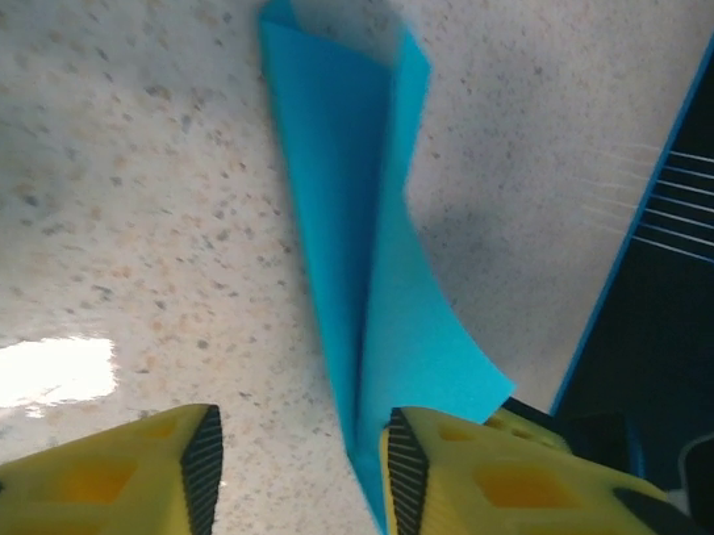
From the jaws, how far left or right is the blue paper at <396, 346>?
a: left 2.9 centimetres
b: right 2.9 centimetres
b

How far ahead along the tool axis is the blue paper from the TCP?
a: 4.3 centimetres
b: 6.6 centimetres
b

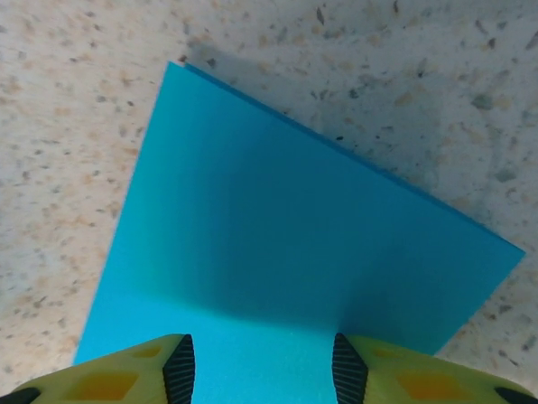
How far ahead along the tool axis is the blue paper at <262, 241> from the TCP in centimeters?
1.8 centimetres

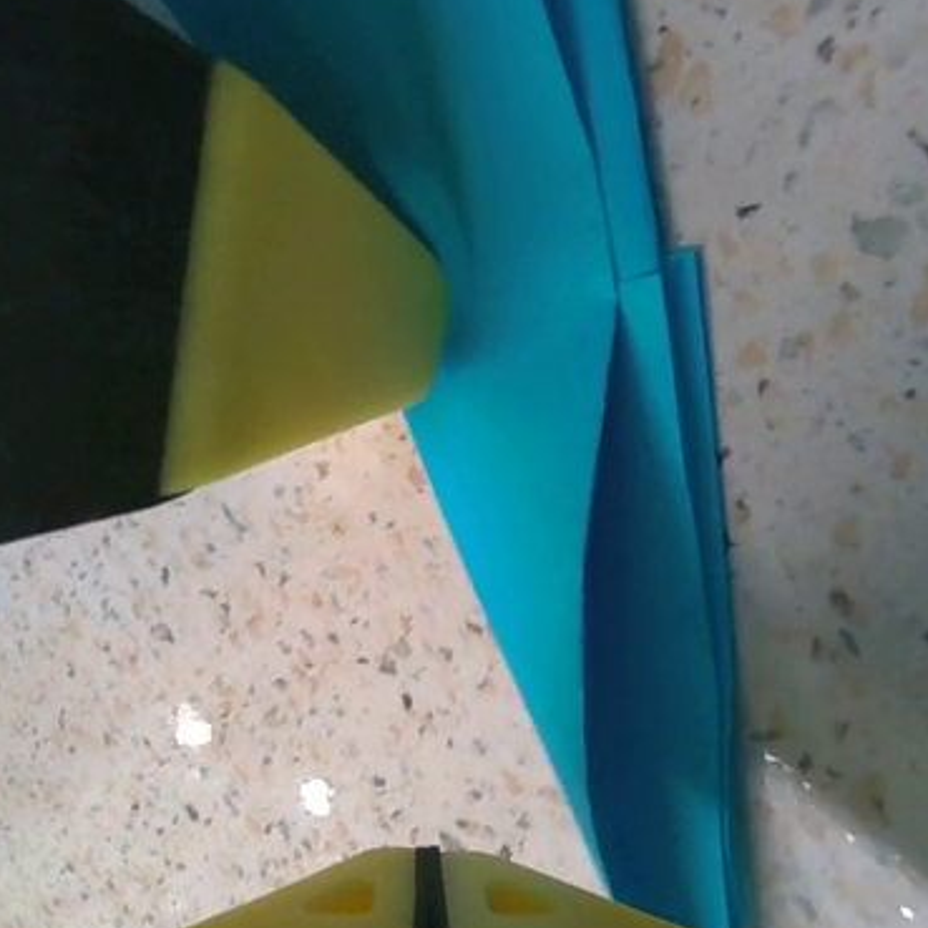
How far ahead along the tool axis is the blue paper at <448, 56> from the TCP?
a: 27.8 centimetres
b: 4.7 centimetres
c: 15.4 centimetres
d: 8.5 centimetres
b

